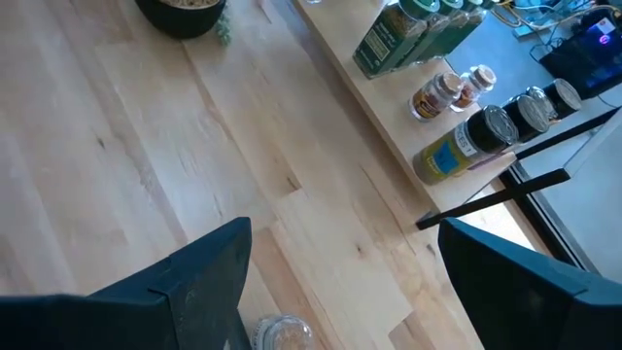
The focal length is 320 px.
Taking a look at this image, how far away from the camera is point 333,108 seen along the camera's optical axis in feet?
1.377

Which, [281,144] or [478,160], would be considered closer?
[478,160]

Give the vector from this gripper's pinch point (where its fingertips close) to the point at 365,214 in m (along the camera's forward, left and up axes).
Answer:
(0.265, -0.048, -0.028)

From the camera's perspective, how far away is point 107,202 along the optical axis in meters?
0.274

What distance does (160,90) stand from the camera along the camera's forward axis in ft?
1.099

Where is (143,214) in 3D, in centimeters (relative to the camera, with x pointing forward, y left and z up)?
(28.2, 15.6, -3.5)

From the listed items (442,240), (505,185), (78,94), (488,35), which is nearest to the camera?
(442,240)

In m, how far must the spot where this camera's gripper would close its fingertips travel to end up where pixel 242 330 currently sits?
0.215

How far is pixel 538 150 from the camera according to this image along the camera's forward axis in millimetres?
436

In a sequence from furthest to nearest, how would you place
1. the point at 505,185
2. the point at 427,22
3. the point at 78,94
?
the point at 505,185, the point at 427,22, the point at 78,94

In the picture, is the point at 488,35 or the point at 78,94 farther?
the point at 488,35

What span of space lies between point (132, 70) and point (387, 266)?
0.351 meters

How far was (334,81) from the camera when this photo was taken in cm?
44.1

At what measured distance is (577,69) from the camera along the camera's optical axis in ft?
7.959

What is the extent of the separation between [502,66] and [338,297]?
255.1 centimetres

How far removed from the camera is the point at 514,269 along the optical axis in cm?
7.1

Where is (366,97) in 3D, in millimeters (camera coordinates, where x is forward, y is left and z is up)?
(389, -62, 96)

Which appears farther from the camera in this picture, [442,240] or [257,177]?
[257,177]

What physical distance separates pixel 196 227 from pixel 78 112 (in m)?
0.156

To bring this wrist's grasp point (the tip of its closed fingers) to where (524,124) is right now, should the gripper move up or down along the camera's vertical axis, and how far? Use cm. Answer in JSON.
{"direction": "up", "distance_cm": 6.7}

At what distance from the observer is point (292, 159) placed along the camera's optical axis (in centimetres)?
36.4

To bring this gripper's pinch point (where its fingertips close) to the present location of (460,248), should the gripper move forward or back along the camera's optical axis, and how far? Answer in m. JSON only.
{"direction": "back", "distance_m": 0.018}

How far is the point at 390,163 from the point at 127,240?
1.016 ft

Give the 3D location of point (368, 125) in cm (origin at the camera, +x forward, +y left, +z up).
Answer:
(43.2, -7.2, 6.8)

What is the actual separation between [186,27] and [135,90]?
9.0 centimetres

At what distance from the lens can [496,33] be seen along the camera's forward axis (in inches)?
96.81

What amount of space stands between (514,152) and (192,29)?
0.466m
